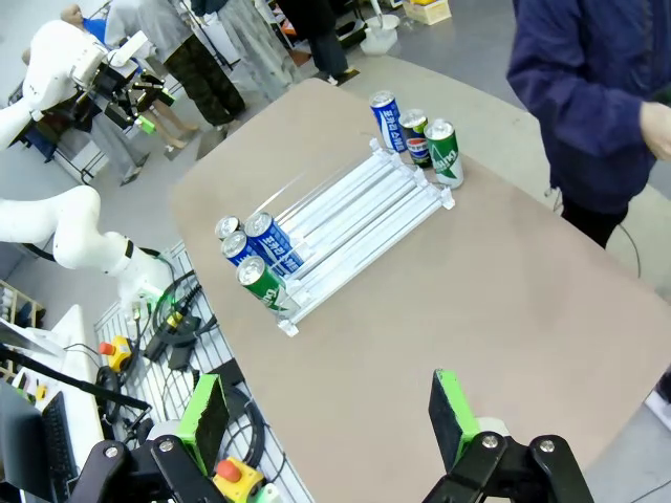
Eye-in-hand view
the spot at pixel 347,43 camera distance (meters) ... 2.87
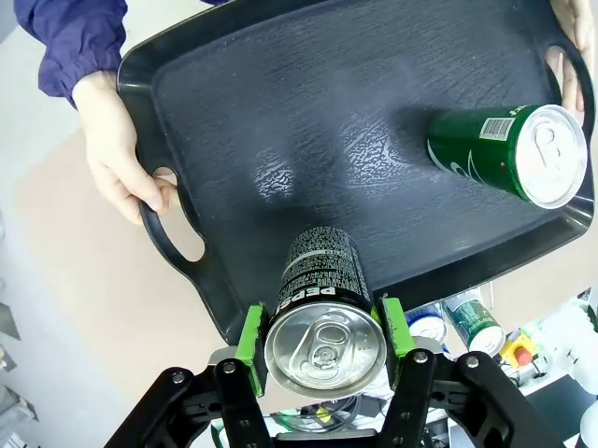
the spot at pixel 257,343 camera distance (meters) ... 0.13
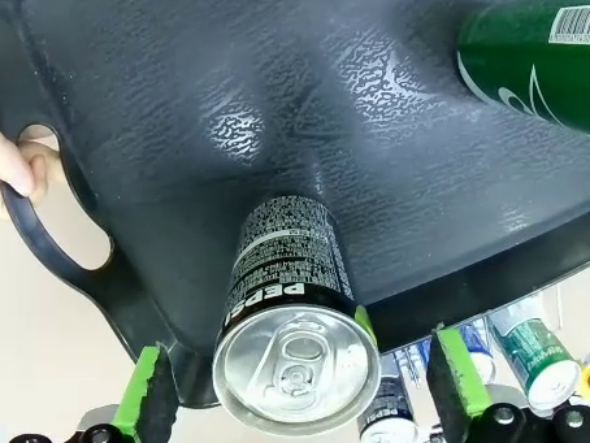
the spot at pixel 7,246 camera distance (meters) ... 0.44
